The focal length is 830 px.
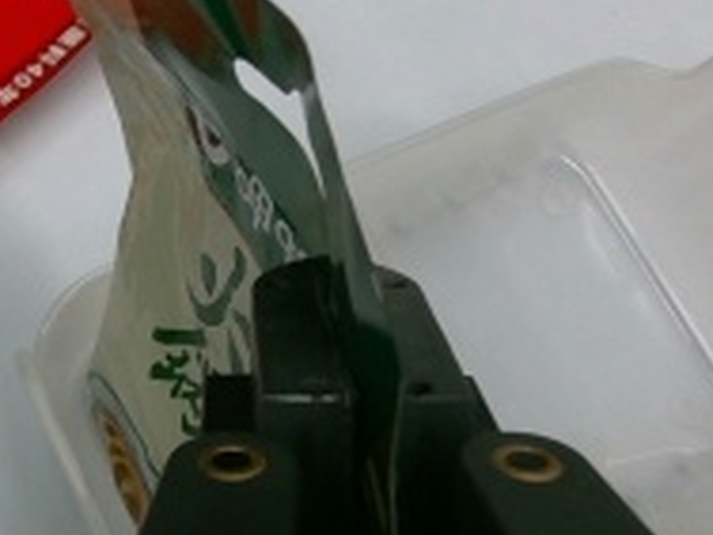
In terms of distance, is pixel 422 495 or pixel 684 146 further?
pixel 684 146

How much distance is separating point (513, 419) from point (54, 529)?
0.15m

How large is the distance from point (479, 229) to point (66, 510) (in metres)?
0.17

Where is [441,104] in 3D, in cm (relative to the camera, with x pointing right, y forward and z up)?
(3.1, 31.6, 6.1)

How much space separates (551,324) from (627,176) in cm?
6.7

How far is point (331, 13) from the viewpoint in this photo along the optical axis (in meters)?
0.31

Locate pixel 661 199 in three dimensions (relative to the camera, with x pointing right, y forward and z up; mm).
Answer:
(109, 313, 25)

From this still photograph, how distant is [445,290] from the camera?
0.951ft

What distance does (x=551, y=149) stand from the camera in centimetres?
32.5

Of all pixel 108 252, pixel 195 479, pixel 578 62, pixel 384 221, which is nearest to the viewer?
pixel 195 479

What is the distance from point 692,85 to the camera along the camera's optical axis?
27.9cm

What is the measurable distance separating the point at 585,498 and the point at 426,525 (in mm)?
16

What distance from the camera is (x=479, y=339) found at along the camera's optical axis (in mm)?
288

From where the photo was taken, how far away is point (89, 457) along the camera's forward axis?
22.9 centimetres

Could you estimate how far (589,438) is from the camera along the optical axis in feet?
0.95

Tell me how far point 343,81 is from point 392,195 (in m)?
0.05

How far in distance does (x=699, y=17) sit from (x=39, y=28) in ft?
0.91

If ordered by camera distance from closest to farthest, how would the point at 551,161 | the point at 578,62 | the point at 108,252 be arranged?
1. the point at 108,252
2. the point at 551,161
3. the point at 578,62

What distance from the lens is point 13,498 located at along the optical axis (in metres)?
0.22

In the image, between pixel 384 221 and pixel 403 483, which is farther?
pixel 384 221

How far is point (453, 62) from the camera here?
32.4 centimetres

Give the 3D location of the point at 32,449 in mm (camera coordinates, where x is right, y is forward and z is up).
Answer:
(-93, 226, -52)

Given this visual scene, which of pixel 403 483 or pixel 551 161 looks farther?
pixel 551 161
